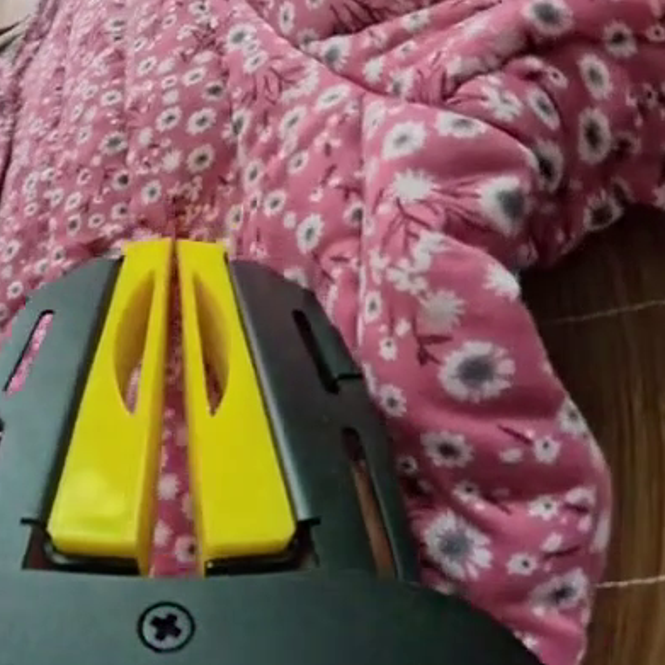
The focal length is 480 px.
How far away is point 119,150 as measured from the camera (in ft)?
0.56

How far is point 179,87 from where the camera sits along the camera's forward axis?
6.16 inches

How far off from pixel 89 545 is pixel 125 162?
15.8cm

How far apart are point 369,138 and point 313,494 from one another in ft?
0.25

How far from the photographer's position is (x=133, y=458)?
68 millimetres

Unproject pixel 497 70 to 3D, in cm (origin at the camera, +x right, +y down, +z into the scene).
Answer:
(3.7, -5.1, 8.9)

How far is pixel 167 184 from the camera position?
0.15 meters

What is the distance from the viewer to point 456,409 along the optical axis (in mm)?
80

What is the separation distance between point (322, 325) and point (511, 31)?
72 mm

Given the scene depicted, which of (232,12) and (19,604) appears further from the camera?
(232,12)

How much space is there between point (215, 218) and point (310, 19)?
71mm

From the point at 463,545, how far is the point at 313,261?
68 millimetres

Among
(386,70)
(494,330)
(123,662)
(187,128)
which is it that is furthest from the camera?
(187,128)

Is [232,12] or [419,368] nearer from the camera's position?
[419,368]

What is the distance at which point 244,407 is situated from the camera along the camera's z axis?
8.0 cm

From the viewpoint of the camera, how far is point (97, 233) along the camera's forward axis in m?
0.17

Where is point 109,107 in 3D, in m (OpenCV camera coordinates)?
(-0.094, -0.099, 0.178)

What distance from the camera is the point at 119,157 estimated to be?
0.17 m

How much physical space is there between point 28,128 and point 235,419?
0.24m

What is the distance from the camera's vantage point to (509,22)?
8.5 centimetres

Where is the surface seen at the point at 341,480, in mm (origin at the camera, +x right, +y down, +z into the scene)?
(2, 23, 74)

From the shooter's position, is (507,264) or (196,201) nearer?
(507,264)

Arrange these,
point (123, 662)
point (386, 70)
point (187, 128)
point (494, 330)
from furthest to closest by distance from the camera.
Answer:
point (187, 128) > point (386, 70) > point (494, 330) > point (123, 662)
